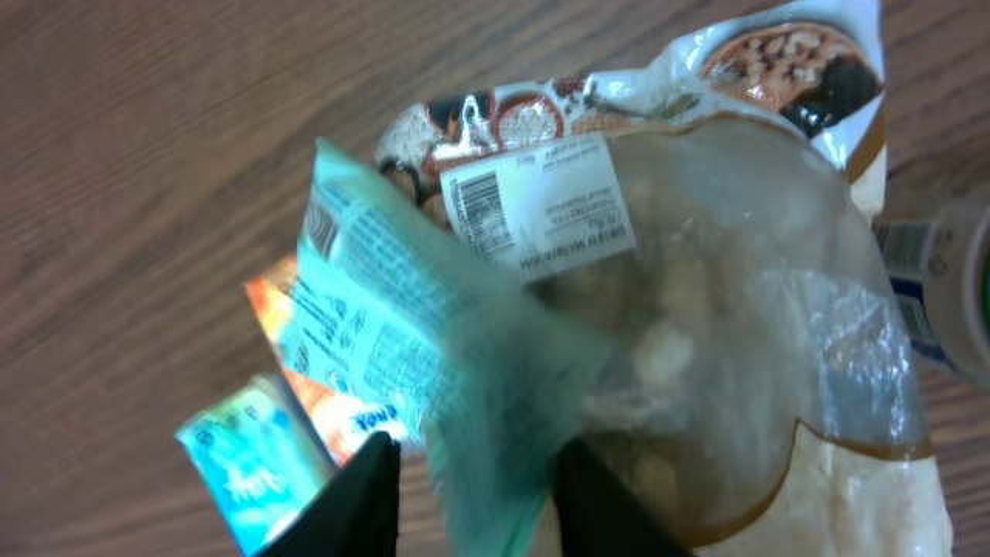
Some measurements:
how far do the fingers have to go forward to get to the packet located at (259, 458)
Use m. Approximately 0.065 m
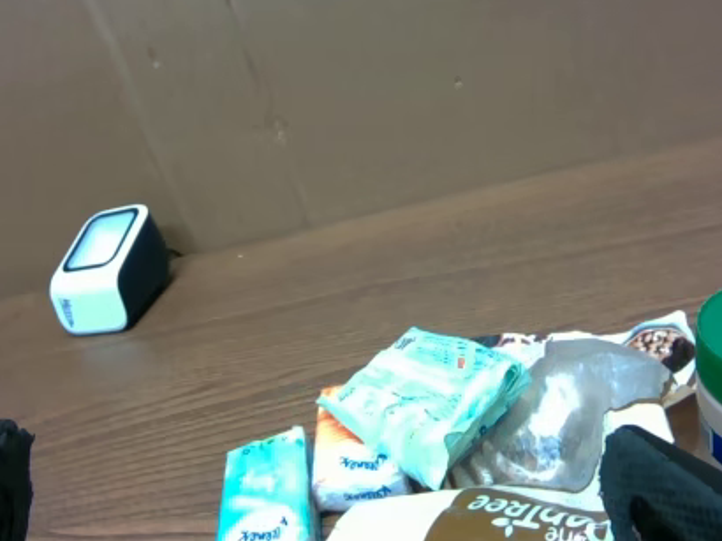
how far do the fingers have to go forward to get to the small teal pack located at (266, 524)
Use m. Approximately 0.127 m
